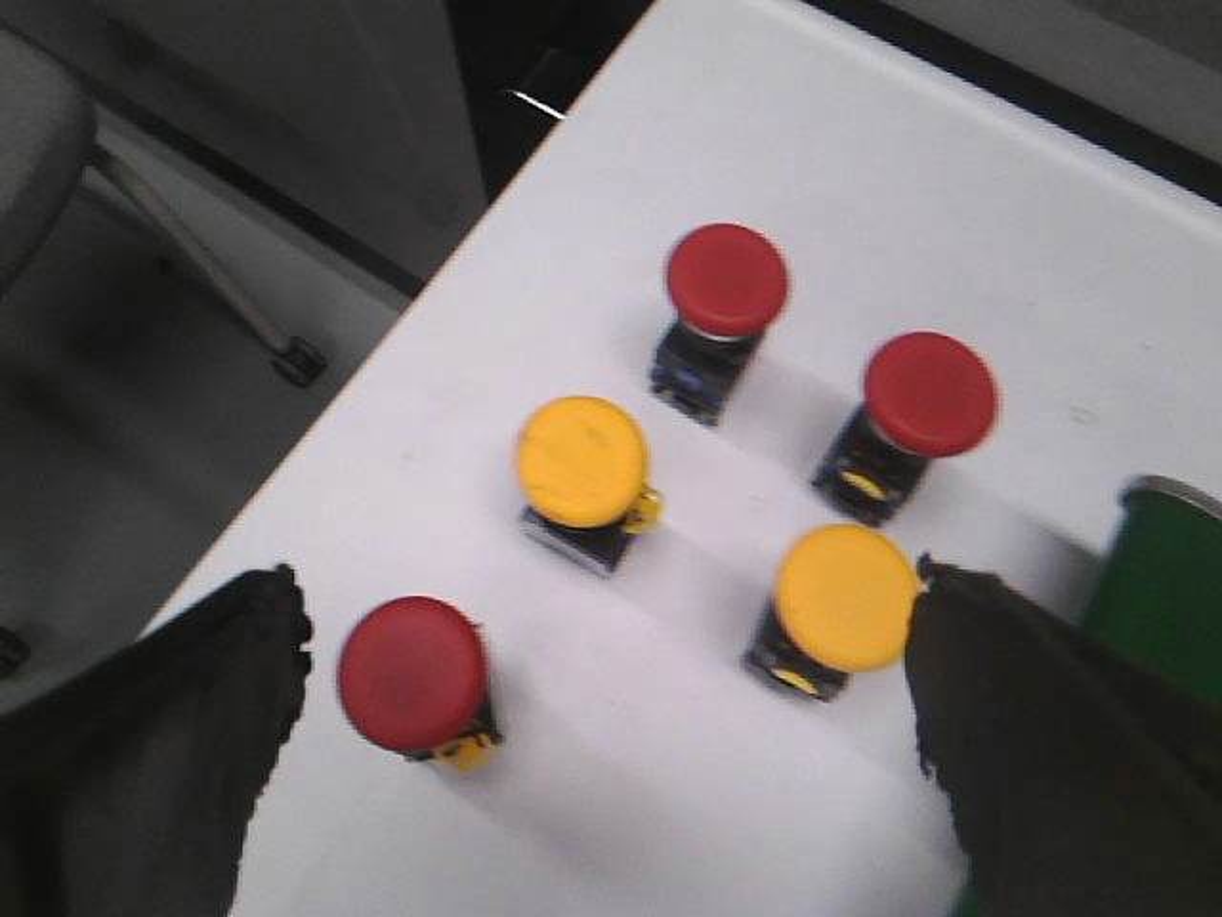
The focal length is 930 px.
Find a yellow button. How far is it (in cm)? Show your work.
Pixel: (846, 583)
Edges: (827, 663), (862, 528)
Span in pixels = sqrt((862 - 827)**2 + (663 - 528)**2) = 139 px
Actual span ~ 3.7 cm
Distance = focal length * actual span / span in pixels = 930 * 3.7 / 139 = 24.8 cm
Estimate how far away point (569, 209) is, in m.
0.376
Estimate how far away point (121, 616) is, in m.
1.025
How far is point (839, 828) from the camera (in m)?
0.293
